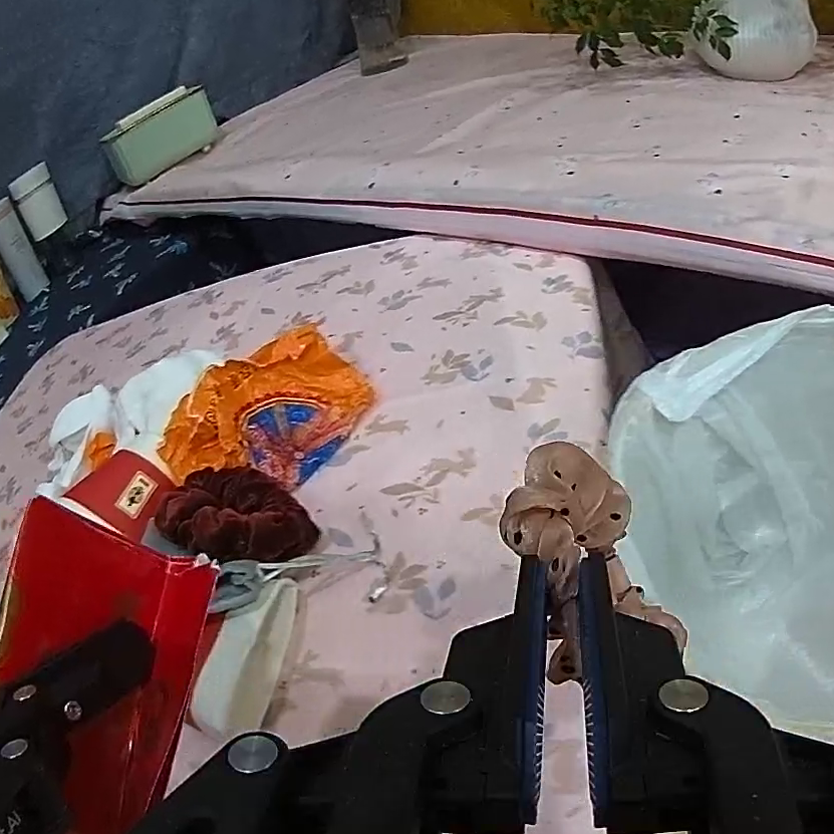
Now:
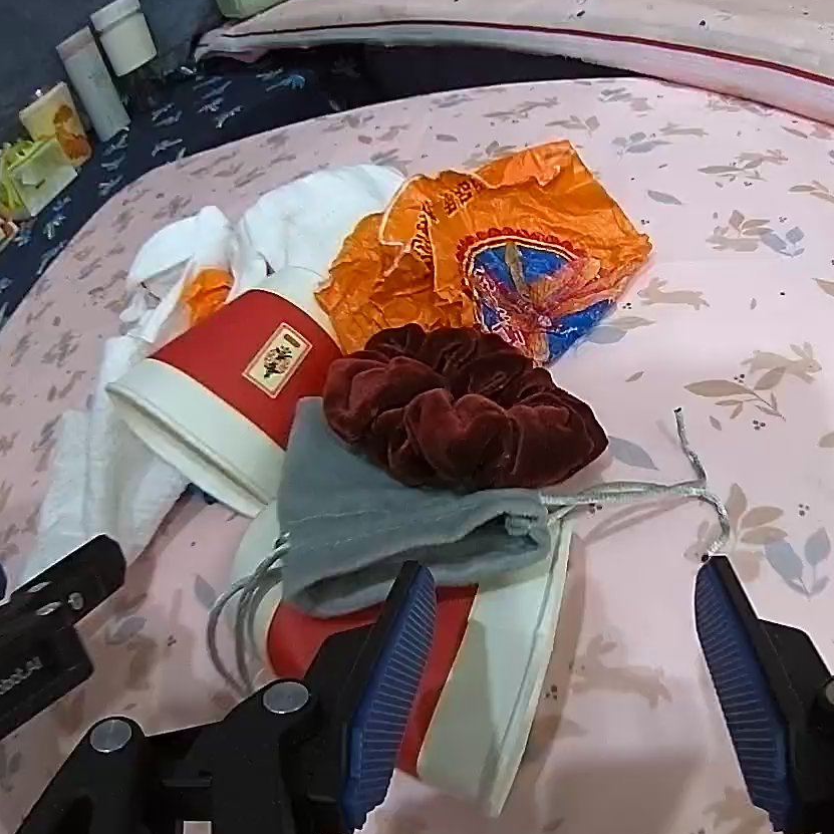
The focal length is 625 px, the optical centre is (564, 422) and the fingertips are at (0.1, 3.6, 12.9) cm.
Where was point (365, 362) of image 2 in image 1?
[176, 493]
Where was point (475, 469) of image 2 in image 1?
[224, 551]
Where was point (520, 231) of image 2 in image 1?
[286, 393]
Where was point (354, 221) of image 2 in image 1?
[179, 398]
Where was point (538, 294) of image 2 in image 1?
[296, 437]
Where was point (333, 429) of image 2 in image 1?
[161, 535]
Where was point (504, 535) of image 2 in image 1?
[232, 585]
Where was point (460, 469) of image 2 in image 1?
[216, 552]
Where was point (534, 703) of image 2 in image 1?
[267, 691]
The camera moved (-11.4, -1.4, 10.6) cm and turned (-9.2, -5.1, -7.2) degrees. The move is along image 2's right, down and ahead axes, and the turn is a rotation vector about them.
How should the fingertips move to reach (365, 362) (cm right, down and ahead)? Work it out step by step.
In image 1: (176, 493)
Lens distortion: too large to triangulate
Depth by eye ≈ 18.9 cm
Right of the camera ≈ -6.3 cm
Down from the camera ≈ -1.9 cm
Offset = (right, down, depth) - fingertips = (-6.3, -1.9, 18.9) - (0.1, 3.6, 12.9) = (-6.4, -5.5, 6.0) cm
Between the fingers? no
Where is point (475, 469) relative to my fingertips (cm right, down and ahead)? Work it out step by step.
In image 1: (224, 551)
Lens distortion: too large to triangulate
Depth by eye ≈ 16.8 cm
Right of the camera = (x - centre x) × depth / focal length = (475 - 564) × 16.8 / 625 = -2.4 cm
Down from the camera = (y - centre y) × depth / focal length = (469 - 422) × 16.8 / 625 = 1.3 cm
Offset = (right, down, depth) - fingertips = (-2.4, 1.3, 16.8) - (0.1, 3.6, 12.9) = (-2.5, -2.3, 3.9) cm
Between the fingers? no
